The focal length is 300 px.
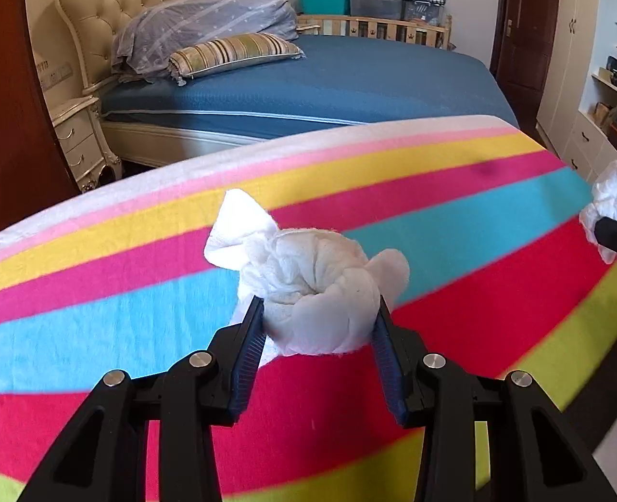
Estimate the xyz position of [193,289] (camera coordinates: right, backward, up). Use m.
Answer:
(-0.070, -0.171, -0.024)

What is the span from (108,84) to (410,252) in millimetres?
1780

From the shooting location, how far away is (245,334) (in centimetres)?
9.4

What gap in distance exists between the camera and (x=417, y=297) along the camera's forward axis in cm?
16.2

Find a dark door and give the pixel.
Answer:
(526,15)

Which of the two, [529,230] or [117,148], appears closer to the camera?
[529,230]

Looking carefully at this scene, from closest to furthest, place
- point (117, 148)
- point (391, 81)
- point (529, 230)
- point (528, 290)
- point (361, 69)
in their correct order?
point (528, 290), point (529, 230), point (391, 81), point (361, 69), point (117, 148)

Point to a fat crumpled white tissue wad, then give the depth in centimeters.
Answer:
[317,280], 10.4 centimeters

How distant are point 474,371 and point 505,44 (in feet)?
12.607

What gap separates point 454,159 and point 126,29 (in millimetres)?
1568

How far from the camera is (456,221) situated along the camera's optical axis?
0.660 feet

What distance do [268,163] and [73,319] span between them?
208 mm

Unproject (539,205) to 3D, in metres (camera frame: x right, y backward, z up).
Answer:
(0.215, -0.213, 0.039)

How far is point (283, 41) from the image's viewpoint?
105.3cm

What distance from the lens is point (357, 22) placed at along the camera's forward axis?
7.741ft

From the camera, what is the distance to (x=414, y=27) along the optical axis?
84.87 inches

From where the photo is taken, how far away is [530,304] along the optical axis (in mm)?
149

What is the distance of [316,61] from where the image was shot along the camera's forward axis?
1055 millimetres

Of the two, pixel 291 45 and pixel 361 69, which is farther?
pixel 291 45

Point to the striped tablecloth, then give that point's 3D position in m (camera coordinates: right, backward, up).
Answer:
(76, 323), at (-0.156, -0.150, -0.052)
